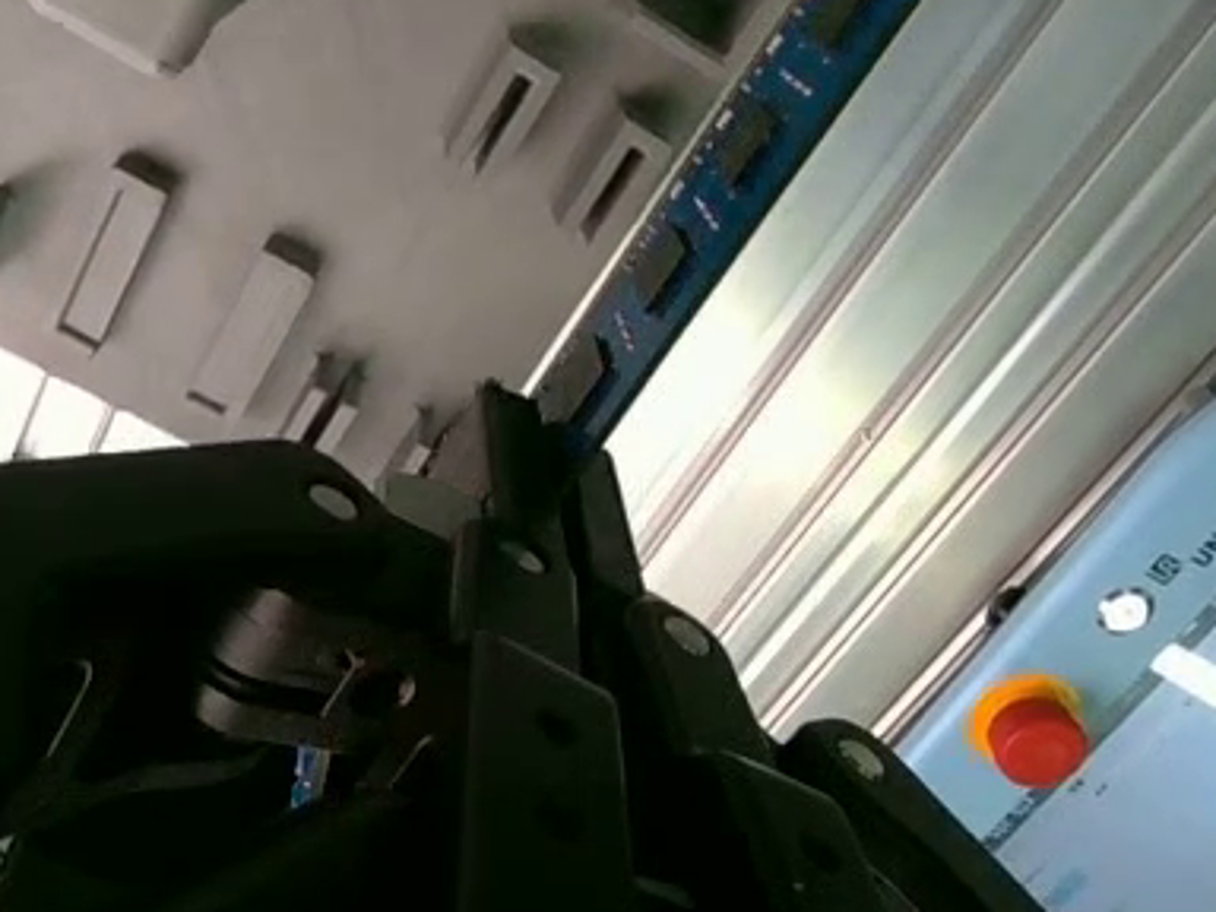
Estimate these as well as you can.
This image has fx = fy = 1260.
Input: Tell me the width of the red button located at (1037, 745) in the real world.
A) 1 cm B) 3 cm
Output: B
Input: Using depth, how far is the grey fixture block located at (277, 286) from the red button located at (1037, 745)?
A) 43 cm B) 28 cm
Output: B
